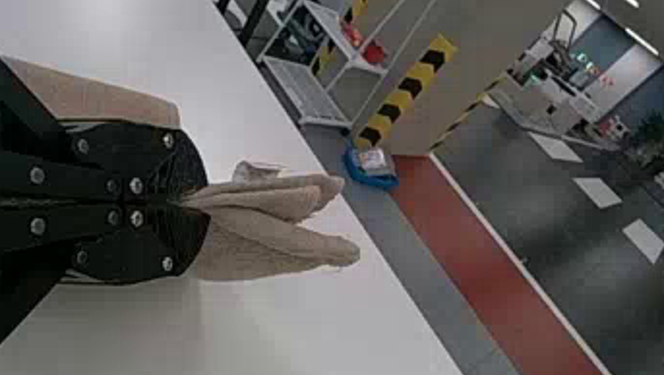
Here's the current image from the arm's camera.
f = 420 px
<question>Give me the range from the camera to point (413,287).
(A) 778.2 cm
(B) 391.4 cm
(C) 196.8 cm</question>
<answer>C</answer>
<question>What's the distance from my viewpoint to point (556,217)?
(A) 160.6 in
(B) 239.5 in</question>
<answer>A</answer>
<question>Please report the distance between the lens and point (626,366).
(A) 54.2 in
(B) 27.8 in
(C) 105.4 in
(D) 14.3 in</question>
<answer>C</answer>
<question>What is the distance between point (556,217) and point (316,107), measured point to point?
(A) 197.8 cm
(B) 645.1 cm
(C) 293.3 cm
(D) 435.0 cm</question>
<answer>C</answer>
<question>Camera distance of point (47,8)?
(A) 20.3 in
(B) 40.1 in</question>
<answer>A</answer>
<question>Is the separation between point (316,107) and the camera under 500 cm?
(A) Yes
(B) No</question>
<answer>A</answer>
